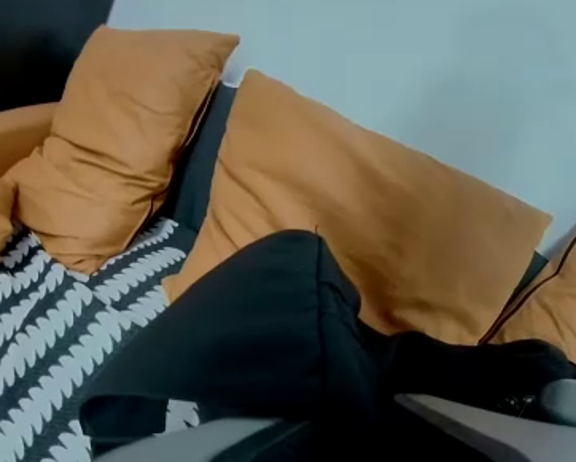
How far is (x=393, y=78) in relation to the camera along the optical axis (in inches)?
15.59

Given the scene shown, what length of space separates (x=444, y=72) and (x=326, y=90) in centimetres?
22.1

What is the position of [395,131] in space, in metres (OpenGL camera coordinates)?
(0.189, 0.197, -0.420)

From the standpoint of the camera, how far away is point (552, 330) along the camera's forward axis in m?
0.228

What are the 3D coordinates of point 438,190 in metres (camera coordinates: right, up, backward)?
(0.176, 0.057, -0.255)

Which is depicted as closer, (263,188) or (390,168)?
(390,168)

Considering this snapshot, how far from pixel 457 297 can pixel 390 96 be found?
0.378 metres

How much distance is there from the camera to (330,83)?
0.444 metres

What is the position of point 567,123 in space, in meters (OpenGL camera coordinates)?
(0.508, 0.259, -0.262)

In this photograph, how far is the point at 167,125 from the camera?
42.1 centimetres

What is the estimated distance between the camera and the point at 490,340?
0.970ft

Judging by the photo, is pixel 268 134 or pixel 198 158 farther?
pixel 198 158

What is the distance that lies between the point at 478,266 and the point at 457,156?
0.811ft

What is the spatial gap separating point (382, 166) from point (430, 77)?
0.272m

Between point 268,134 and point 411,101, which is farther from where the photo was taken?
point 411,101

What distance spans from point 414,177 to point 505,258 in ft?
0.596

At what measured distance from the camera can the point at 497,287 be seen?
0.828 ft

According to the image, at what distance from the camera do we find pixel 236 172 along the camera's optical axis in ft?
1.093

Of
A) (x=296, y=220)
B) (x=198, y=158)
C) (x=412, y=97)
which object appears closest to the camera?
(x=296, y=220)

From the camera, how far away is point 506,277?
0.818ft

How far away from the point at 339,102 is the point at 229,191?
27.9 cm

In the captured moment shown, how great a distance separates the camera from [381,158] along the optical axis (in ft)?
0.894

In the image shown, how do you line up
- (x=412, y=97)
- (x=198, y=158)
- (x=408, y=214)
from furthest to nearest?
(x=198, y=158) > (x=412, y=97) > (x=408, y=214)
